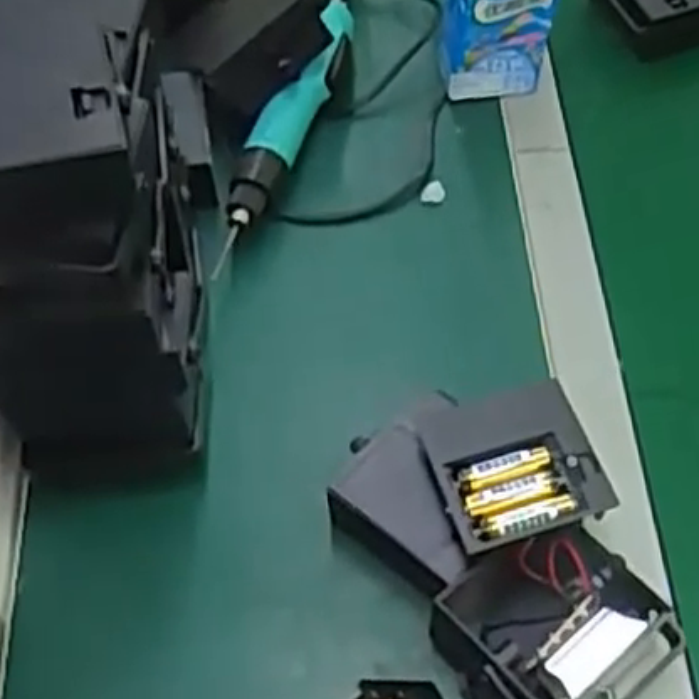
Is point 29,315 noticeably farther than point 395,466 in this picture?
No

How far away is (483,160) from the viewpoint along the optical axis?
75.9 cm

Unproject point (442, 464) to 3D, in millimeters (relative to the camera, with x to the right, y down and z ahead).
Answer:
(48, 58, 564)

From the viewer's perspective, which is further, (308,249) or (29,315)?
(308,249)

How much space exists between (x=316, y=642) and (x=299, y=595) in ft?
0.083

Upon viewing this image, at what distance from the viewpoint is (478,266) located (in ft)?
2.355

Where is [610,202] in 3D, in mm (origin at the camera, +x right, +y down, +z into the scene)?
(252, -142, 1052)

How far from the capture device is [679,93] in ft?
3.068

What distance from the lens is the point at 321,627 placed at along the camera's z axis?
57.7 centimetres

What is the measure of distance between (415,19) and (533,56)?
113 millimetres

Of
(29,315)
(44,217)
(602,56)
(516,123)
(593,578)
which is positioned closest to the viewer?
(44,217)

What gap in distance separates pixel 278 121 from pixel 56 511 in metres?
0.287

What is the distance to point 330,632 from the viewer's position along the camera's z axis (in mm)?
576

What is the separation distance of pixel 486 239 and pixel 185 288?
22.3 centimetres

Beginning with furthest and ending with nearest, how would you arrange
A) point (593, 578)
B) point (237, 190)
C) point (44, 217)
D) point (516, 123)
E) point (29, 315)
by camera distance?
point (516, 123)
point (237, 190)
point (593, 578)
point (29, 315)
point (44, 217)

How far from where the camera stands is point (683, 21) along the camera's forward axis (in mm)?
794

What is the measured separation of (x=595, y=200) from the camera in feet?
3.454

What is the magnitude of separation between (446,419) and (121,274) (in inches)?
7.52

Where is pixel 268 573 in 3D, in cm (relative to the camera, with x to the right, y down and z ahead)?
(-4.2, 11.6, 59.0)

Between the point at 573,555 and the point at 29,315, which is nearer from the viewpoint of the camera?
the point at 29,315

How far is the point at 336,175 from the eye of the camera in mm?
742

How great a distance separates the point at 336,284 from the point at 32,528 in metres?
0.233

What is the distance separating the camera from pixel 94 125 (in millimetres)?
443
